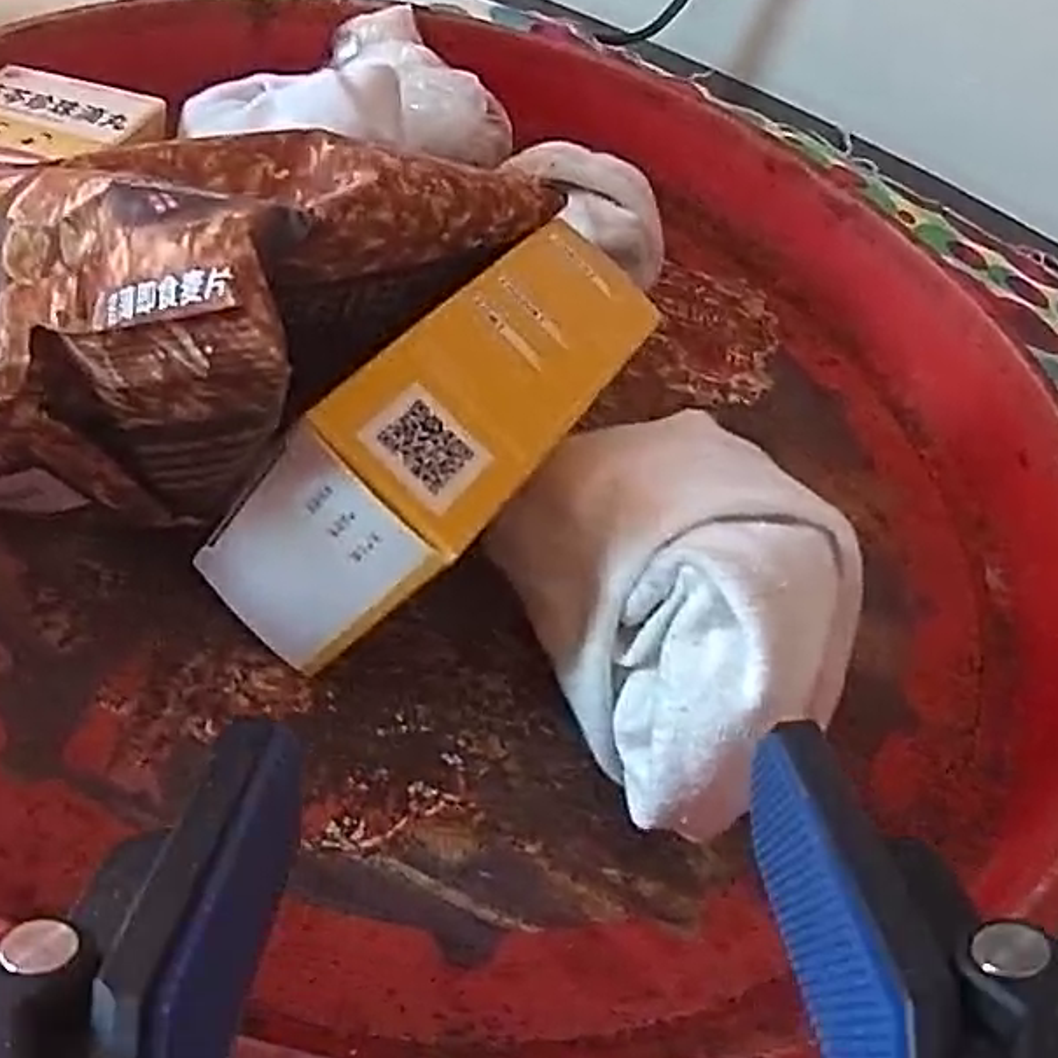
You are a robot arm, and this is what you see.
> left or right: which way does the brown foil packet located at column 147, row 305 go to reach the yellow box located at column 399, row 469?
right
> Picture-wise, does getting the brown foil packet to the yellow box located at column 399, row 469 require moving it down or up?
down
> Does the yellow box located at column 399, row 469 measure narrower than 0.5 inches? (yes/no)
no
